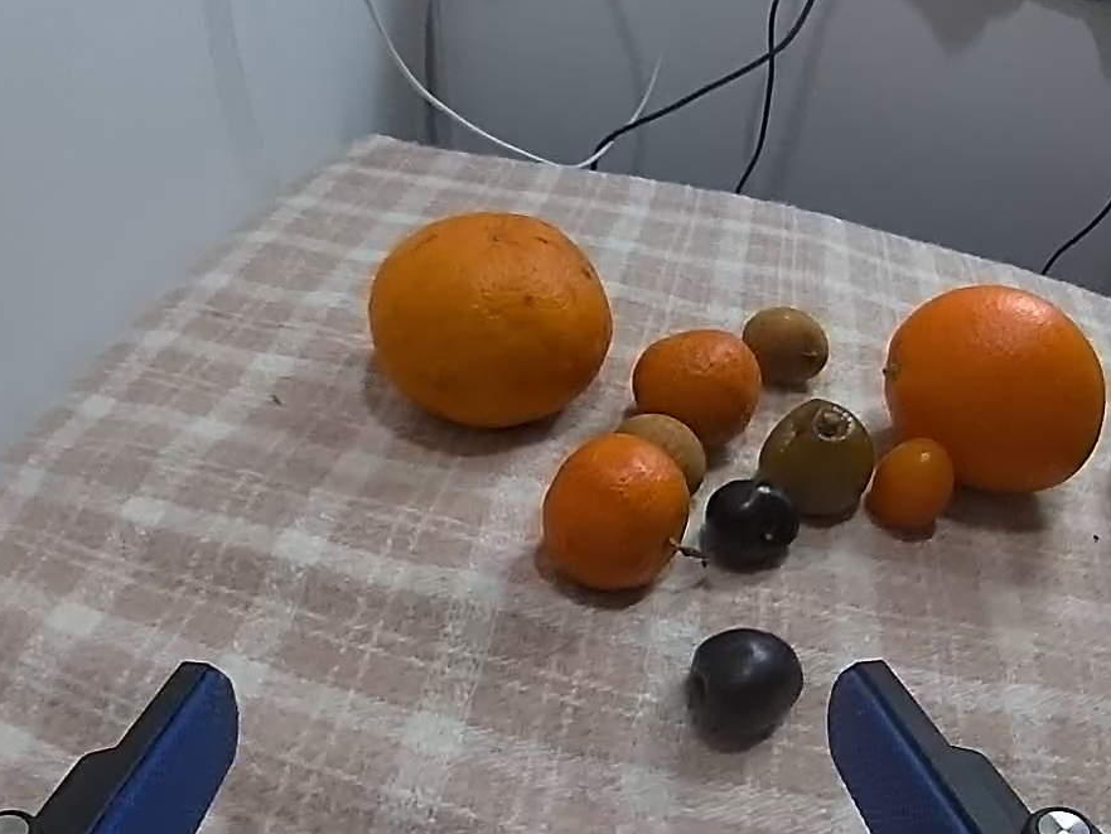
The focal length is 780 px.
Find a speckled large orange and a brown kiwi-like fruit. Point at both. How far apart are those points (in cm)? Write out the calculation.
Speckled large orange: at (488, 311), depth ~ 20.7 cm
Brown kiwi-like fruit: at (817, 453), depth ~ 20.7 cm
Gap across the image ~ 9.9 cm
Depth gap = 20.7 - 20.7 = 0.0 cm
Distance = sqrt(gap across the image**2 + depth gap**2) = sqrt(9.9**2 + 0.0**2) = 9.9 cm
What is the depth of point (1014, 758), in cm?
15.4
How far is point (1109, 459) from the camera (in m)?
0.24
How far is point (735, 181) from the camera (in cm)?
52.5
